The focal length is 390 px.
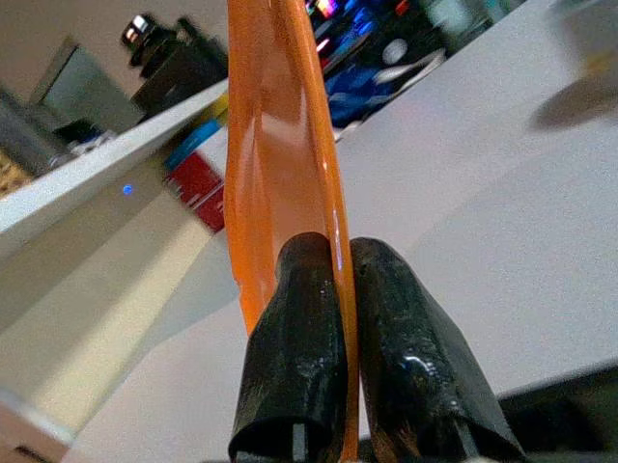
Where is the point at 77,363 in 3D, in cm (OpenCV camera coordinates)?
(-37.5, 22.0, 62.6)

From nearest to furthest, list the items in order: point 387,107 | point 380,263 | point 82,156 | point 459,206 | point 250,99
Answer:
point 380,263, point 250,99, point 459,206, point 82,156, point 387,107

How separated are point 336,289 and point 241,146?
124 mm

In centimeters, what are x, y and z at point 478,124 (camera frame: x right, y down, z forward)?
(18.3, -11.1, 42.5)

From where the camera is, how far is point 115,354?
68.0 cm

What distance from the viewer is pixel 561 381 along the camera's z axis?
0.541 ft

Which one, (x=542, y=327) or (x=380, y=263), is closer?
(x=380, y=263)

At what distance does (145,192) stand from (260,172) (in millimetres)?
825

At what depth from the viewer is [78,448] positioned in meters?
0.52

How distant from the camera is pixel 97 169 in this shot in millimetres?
597

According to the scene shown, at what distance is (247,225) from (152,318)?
2.215 ft

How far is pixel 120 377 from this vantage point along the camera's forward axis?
0.64 m

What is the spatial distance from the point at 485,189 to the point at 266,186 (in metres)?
0.23

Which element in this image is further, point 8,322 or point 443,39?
point 443,39

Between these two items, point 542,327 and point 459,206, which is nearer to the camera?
point 542,327

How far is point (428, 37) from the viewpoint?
955 millimetres

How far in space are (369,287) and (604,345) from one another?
15.7 centimetres

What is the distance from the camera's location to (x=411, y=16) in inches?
38.42

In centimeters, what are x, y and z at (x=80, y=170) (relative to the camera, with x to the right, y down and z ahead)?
(-33.6, -8.3, 56.9)

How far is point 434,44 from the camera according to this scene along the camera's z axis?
3.082 ft

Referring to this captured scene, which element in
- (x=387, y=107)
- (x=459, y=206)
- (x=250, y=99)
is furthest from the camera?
(x=387, y=107)

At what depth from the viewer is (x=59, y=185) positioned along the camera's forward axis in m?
0.53

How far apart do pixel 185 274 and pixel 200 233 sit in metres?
0.13
